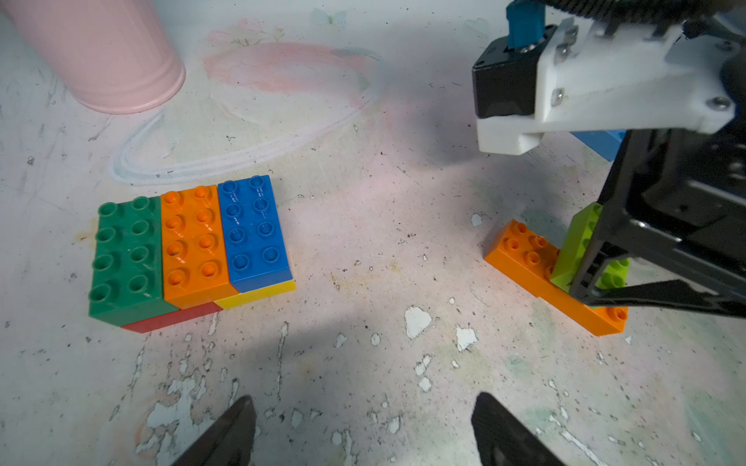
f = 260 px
gripper to the part-built block seen at <195, 267>: go left or go right? Reply in plain English. -> Left, no doubt.
Is the blue brick seen at <255, 245> to your left, gripper-wise? Reply YES or NO. -> YES
What up/down adjustment of the end effector, in its own frame, centers it on the blue brick seen at <255, 245> (cm)? Reply in plain English. -> It's 2.2 cm up.
